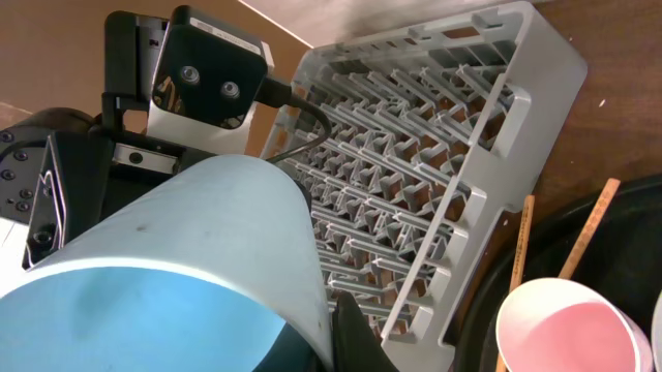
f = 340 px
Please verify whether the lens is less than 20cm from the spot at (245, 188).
Yep
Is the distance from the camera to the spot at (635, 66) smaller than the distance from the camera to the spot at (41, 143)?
Nope
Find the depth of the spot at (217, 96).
Around 16cm
